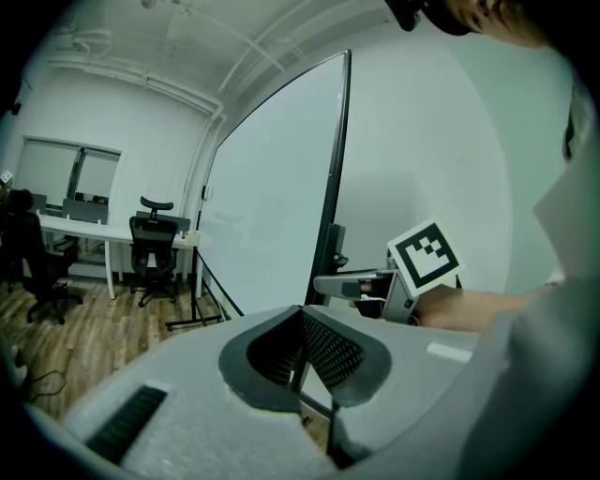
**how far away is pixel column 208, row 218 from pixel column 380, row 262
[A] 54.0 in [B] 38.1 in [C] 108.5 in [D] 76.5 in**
[B]

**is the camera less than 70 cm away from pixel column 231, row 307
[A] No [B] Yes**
[A]

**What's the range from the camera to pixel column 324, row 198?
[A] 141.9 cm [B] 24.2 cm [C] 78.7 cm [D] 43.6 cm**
[B]

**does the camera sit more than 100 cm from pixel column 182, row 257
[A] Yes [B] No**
[A]

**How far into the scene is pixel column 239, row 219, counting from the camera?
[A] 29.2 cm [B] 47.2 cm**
[B]

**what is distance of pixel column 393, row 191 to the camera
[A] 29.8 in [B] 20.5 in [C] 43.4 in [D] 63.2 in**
[B]

